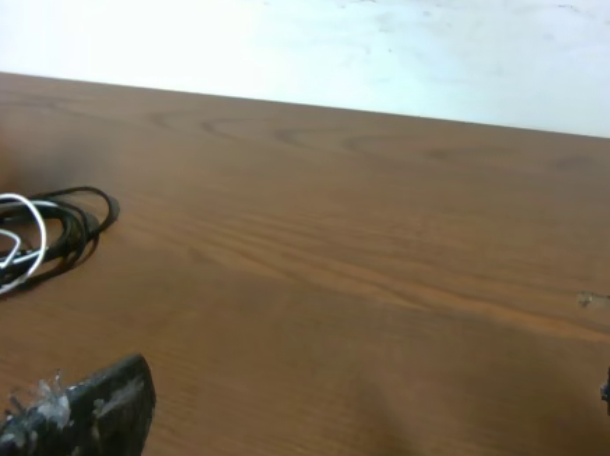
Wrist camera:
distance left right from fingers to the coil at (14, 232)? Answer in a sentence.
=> With respect to the gripper tips, the lateral displacement of the coil at (14, 232) is 31.9 centimetres to the left.
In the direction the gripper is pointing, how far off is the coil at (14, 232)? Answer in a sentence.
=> To be level with the coil at (14, 232), the gripper must still advance 29.0 centimetres.
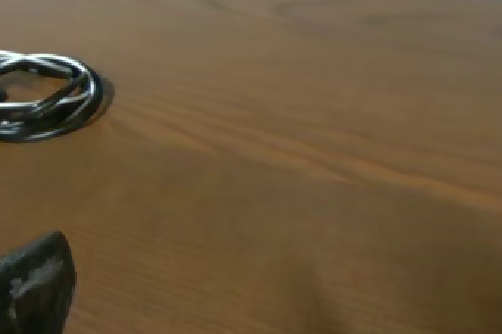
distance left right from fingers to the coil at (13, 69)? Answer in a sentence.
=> With respect to the gripper tips, the lateral displacement of the coil at (13, 69) is 24.7 centimetres to the left.
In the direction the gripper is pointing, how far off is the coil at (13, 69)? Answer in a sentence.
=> To be level with the coil at (13, 69), the gripper must still advance 30.5 centimetres.
